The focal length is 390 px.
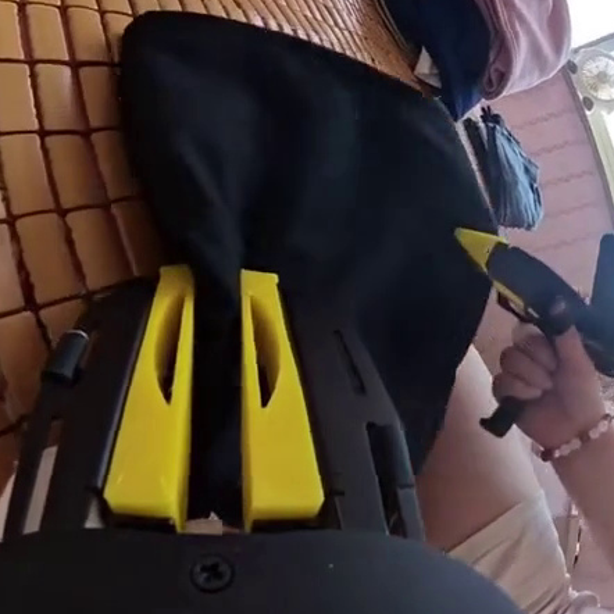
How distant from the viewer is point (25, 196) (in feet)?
0.41

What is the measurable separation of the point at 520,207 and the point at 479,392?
1.909ft

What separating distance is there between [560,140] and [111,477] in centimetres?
186.3

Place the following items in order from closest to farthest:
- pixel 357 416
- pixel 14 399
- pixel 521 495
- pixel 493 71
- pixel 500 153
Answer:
1. pixel 357 416
2. pixel 14 399
3. pixel 521 495
4. pixel 493 71
5. pixel 500 153

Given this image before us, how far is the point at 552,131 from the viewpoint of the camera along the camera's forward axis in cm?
138.8

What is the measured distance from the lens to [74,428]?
0.07m

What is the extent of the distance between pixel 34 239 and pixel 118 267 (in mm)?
39

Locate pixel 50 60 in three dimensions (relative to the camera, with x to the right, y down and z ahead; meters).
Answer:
(-0.118, -0.117, 0.134)

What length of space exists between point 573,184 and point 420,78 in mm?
1242

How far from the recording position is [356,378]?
0.09 meters

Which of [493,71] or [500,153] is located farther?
[500,153]

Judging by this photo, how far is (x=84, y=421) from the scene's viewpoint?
67 mm

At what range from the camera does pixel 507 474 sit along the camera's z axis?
1.087 ft

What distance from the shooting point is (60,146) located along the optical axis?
13.8 cm

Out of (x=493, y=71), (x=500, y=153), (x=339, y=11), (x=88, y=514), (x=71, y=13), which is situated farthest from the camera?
(x=500, y=153)

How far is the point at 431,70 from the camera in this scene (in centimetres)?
56.1

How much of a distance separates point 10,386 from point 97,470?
0.285 feet

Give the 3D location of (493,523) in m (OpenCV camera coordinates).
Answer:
(0.166, 0.185, 0.296)

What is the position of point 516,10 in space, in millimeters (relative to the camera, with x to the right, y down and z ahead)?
(370, -459, 482)

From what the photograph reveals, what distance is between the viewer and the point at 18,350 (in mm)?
118

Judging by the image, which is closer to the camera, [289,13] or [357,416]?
[357,416]

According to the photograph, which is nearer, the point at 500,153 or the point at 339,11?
the point at 339,11

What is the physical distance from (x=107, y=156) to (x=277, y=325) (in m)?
0.13
